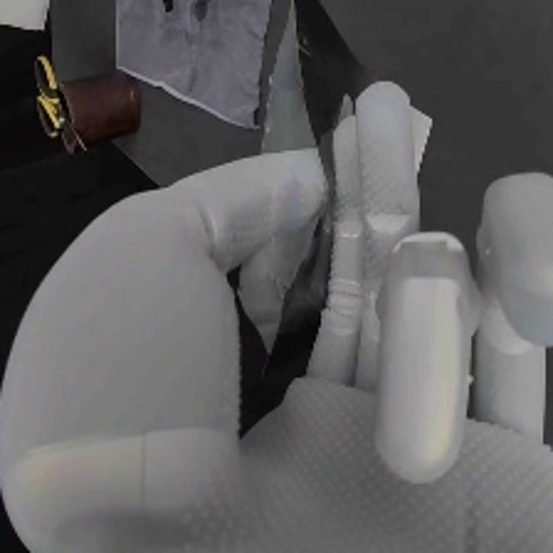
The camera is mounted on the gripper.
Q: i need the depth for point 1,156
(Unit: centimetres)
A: 92.2 centimetres
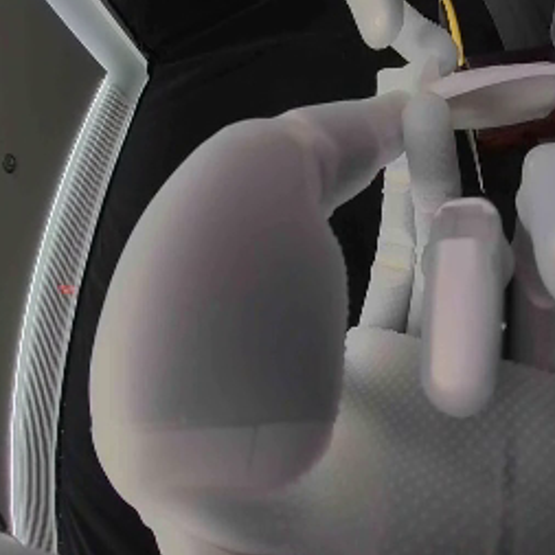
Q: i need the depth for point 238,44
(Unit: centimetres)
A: 111.6 centimetres
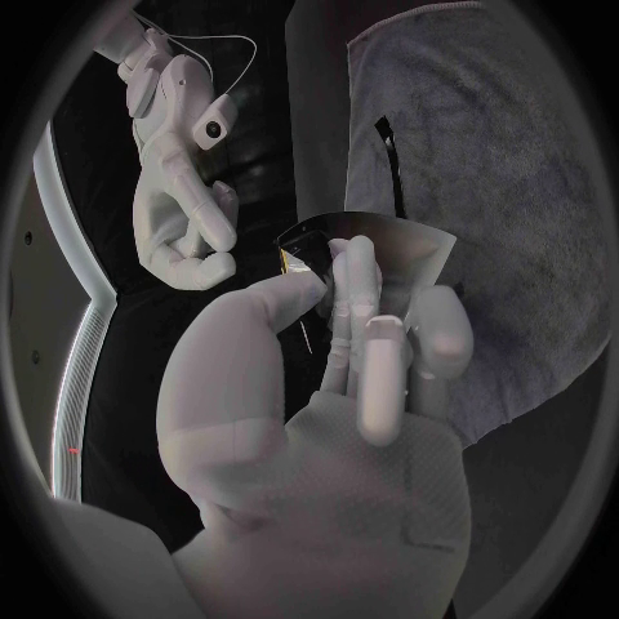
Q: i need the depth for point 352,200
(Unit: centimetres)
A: 25.2 centimetres
